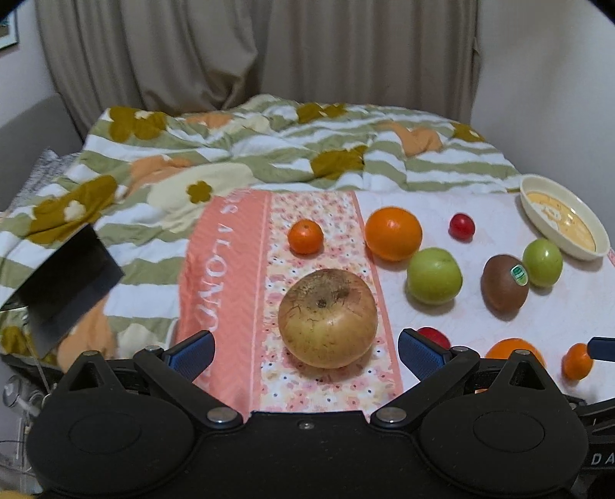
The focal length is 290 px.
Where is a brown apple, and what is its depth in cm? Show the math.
Position in the image: (327, 317)
Edge pixels: (281, 336), (375, 303)
Size in the image = sqrt((375 - 281)^2 + (336 - 303)^2) = 100 px
True size: about 6.7 cm
Depth = focal length * true size / size in the image = 290 * 6.7 / 100 = 19.4 cm
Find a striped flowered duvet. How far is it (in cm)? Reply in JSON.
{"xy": [268, 146], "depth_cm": 81.9}
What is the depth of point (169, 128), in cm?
81.8
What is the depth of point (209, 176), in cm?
69.0
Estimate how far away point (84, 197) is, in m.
0.652
